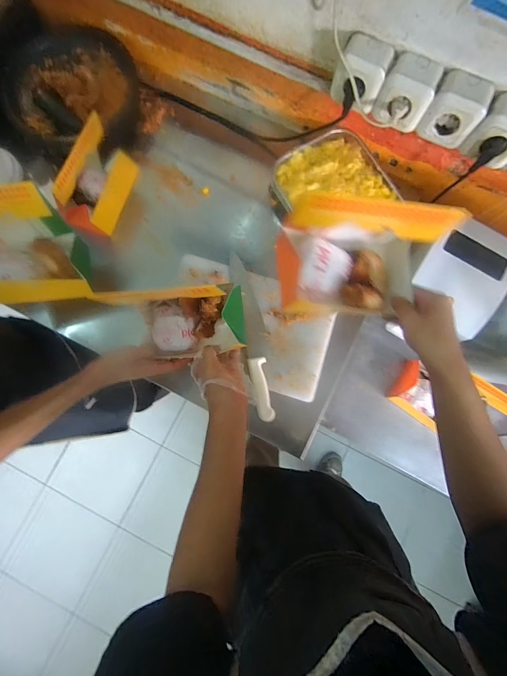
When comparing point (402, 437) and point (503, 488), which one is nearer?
point (503, 488)

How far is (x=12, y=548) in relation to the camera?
1.275 metres

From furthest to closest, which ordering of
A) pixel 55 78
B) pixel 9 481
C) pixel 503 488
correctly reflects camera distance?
pixel 9 481 > pixel 55 78 > pixel 503 488

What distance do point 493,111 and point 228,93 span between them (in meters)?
0.531

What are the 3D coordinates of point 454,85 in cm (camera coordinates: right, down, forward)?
(30.7, -38.7, 44.7)

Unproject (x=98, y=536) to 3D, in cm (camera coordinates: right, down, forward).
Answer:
(-69.6, 89.2, 131.0)

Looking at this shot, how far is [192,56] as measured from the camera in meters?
0.635

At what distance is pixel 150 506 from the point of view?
4.417 feet

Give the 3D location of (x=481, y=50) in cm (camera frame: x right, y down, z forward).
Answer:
(32.3, -40.7, 41.4)

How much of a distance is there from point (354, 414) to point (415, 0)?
2.301ft

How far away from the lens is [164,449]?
1.356 meters

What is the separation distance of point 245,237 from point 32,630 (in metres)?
1.826

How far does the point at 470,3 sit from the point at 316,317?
0.481 meters

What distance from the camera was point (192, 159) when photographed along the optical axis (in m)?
0.680

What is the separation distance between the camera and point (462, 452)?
0.382 metres

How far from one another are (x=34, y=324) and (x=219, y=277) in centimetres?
39.2

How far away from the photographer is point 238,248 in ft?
2.110

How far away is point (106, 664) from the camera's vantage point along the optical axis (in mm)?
285

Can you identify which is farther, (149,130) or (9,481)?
(9,481)

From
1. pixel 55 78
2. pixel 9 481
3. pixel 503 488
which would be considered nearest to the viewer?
pixel 503 488

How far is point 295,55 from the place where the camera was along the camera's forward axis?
1.762 ft

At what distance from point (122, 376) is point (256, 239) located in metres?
0.400

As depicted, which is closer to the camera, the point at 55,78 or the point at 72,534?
the point at 55,78
